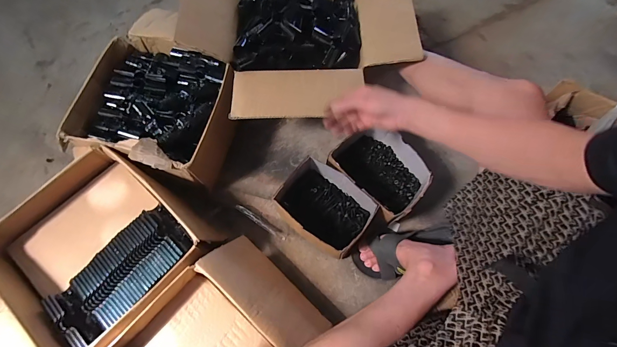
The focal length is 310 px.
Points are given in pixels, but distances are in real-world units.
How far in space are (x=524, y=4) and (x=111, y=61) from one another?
4.146 ft

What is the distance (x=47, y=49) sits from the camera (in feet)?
2.937

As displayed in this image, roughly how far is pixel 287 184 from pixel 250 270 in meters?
0.190

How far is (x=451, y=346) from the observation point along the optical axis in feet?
1.432

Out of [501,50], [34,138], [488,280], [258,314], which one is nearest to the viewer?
[488,280]

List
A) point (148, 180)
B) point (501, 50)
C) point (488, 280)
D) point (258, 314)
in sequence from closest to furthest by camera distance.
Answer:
point (488, 280) < point (258, 314) < point (148, 180) < point (501, 50)

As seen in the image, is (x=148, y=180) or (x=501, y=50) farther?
(x=501, y=50)

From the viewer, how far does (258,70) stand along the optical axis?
728mm

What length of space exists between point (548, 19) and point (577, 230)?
90.3 centimetres

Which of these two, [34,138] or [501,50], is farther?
[501,50]

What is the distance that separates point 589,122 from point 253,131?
0.839m

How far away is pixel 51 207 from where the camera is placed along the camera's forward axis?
0.644 meters

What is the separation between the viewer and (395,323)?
0.480 m

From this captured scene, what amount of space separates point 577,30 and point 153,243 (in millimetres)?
1375

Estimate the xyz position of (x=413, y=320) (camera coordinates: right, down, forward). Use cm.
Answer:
(16.6, 23.1, 48.7)

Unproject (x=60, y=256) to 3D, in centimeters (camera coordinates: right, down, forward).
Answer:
(-49.5, 16.5, 61.7)

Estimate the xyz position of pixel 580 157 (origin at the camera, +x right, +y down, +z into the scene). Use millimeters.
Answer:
(338, -20, 384)

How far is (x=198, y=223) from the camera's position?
0.643 meters

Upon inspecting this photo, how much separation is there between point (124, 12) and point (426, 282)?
113.2 cm

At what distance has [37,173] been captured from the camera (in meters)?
0.746

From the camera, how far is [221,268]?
571mm

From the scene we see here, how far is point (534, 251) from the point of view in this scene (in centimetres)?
46.7

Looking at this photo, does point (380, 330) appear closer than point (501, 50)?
Yes
